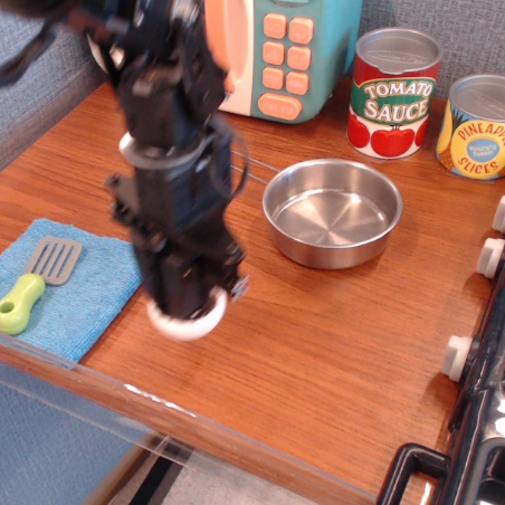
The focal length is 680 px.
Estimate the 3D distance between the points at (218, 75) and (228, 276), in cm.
9.9
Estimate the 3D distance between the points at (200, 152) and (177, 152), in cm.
1.3
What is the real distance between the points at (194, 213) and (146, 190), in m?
0.028
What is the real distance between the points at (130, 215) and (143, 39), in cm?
13.9
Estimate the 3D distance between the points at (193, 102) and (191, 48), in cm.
2.4
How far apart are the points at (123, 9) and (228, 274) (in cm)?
14.3
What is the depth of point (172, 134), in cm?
31.0
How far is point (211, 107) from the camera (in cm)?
31.9
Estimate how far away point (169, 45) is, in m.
0.279
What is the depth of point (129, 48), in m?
0.316
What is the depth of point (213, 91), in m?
0.317
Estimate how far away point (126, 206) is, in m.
0.393
